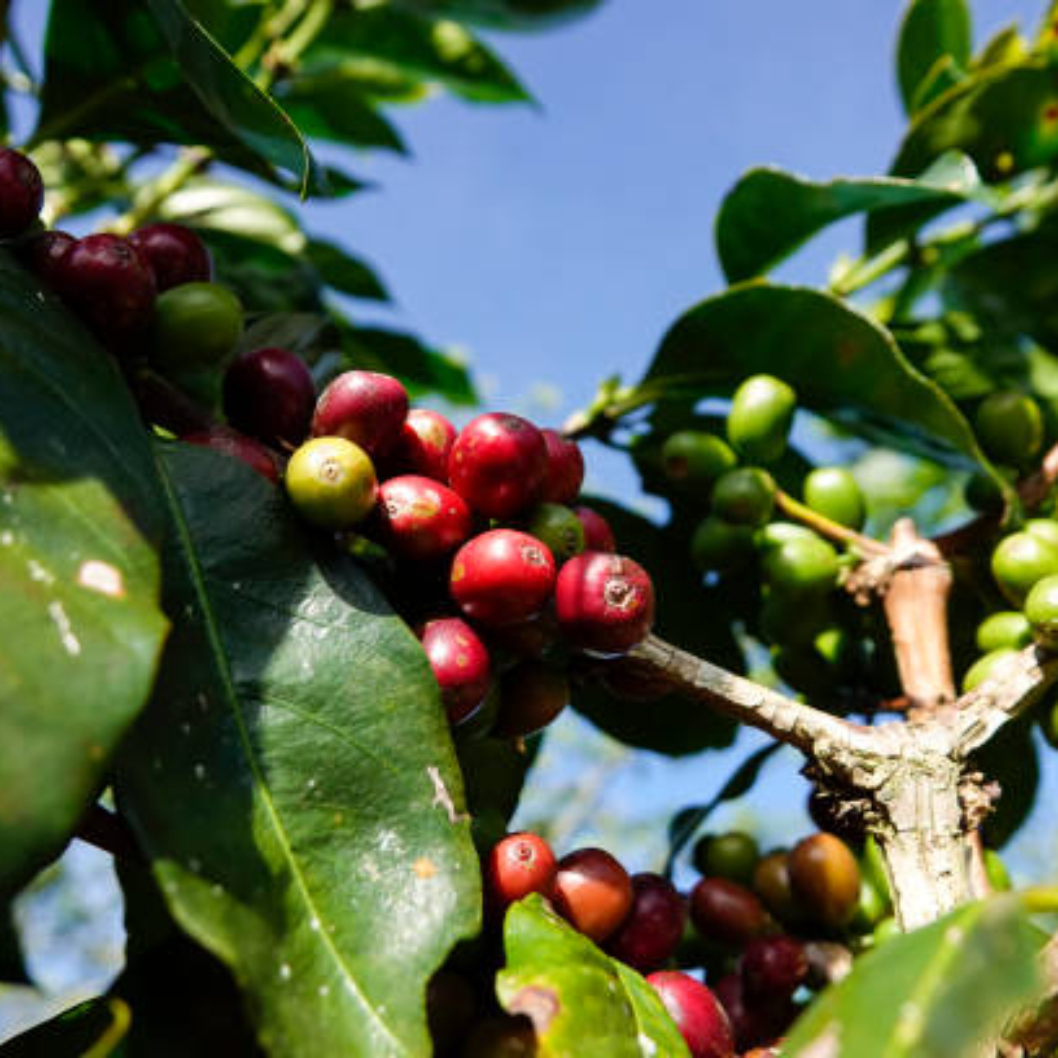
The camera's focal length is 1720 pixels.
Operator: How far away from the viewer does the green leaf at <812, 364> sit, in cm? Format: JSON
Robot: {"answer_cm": 31.3}
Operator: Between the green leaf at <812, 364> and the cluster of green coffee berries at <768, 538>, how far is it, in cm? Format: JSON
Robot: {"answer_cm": 3.3}
